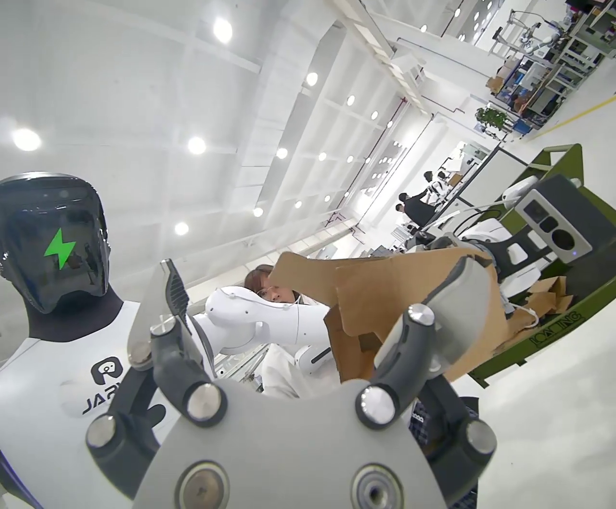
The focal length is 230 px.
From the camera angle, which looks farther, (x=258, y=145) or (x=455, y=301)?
(x=258, y=145)

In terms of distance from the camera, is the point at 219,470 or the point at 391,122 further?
the point at 391,122

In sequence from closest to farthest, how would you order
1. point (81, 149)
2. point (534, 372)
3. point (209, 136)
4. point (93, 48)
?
point (534, 372) → point (93, 48) → point (81, 149) → point (209, 136)

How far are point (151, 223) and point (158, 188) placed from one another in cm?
65.3

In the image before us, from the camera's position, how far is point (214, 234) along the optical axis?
4.840 metres

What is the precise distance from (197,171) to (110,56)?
1.771 meters

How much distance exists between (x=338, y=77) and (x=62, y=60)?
4.120 m

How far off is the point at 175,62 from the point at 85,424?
12.494 ft

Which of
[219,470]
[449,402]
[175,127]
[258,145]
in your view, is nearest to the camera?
[219,470]

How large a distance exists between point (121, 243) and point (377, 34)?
5521 mm

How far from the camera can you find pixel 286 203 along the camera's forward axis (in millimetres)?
5573

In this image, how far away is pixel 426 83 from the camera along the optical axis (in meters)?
4.933

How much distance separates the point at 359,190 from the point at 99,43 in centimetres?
587.3

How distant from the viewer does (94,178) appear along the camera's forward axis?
2.955m

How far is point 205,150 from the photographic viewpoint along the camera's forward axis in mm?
3711

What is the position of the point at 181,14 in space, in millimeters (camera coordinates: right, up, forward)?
(-1388, 2728, 2517)

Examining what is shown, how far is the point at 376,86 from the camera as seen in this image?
499.5cm

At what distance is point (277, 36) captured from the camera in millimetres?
3320

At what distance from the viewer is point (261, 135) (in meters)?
4.118

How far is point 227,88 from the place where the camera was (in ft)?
11.069

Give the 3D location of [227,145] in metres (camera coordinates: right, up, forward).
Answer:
(-1.230, 1.679, 3.900)

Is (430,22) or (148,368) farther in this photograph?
(430,22)

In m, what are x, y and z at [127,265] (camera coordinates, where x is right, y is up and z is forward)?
(-3.067, -0.381, 4.033)
